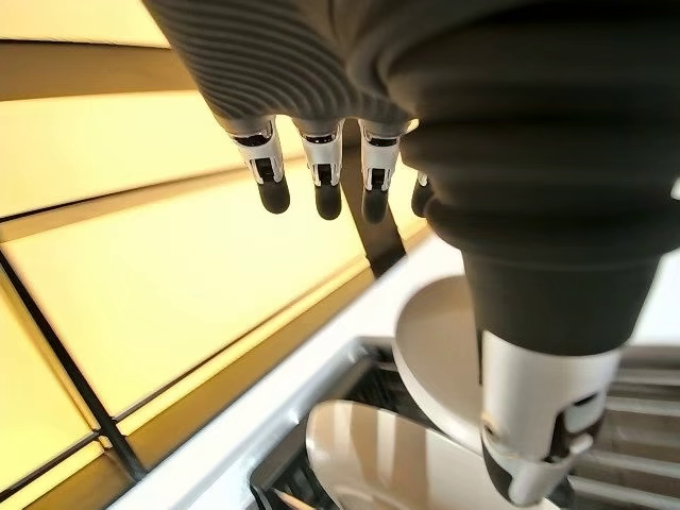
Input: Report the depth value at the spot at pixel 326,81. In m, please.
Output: Close to 0.074 m.
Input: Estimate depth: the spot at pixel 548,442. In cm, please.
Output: Estimated at 7.8 cm.
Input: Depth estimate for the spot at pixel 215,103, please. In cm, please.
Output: About 8.8 cm.
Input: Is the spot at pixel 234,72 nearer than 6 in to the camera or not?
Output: yes
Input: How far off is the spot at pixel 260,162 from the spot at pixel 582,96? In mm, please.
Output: About 119 mm apart.
